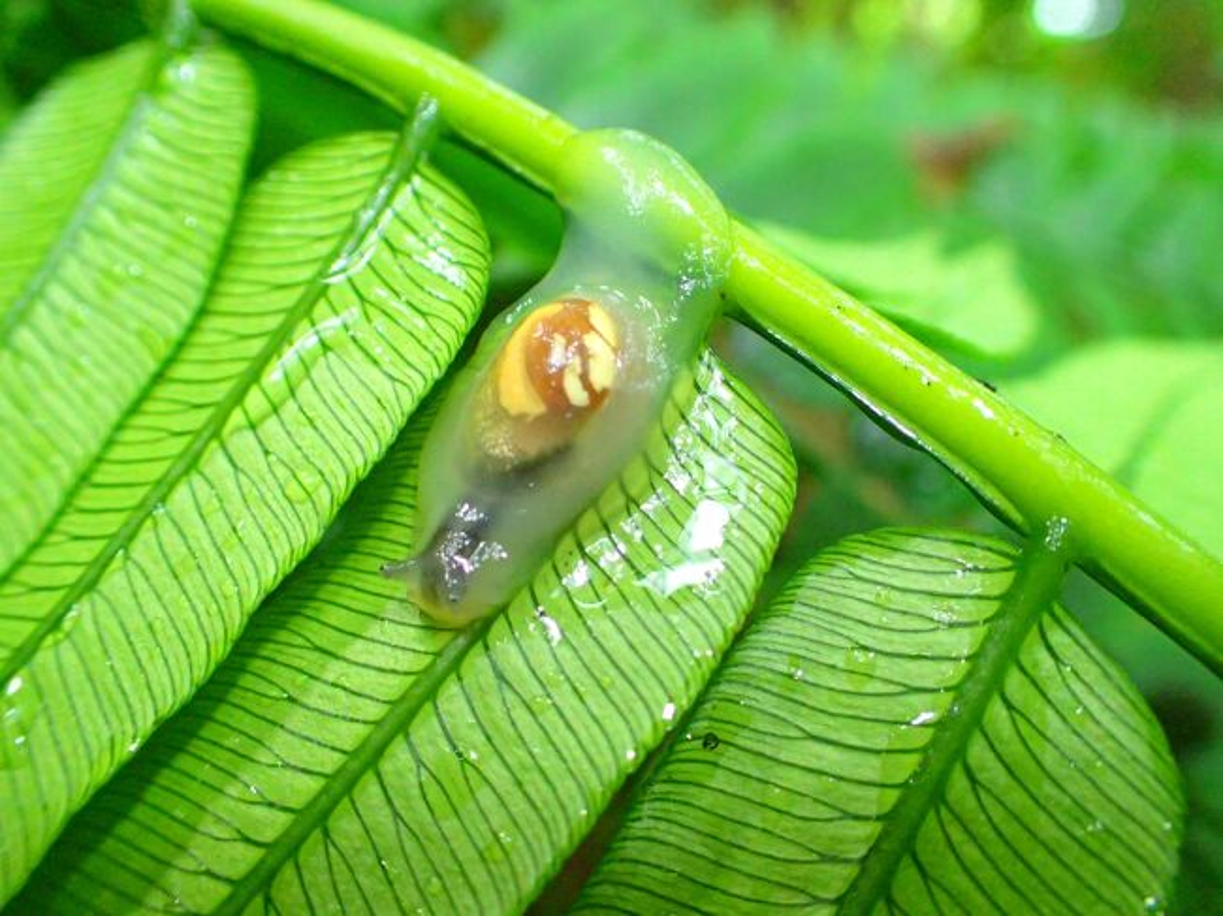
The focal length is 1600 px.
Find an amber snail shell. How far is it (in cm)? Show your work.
Position in the image: (548, 382)
Endpoints: (490, 463), (601, 305)
Span in pixels = sqrt((601 - 490)^2 + (463 - 305)^2) = 193 px
True span: about 1.1 cm
Distance from the camera = focal length * true span / span in pixels = 1600 * 1.1 / 193 = 9.1 cm
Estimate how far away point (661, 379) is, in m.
0.10
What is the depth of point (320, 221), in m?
0.10
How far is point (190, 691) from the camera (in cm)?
8.9
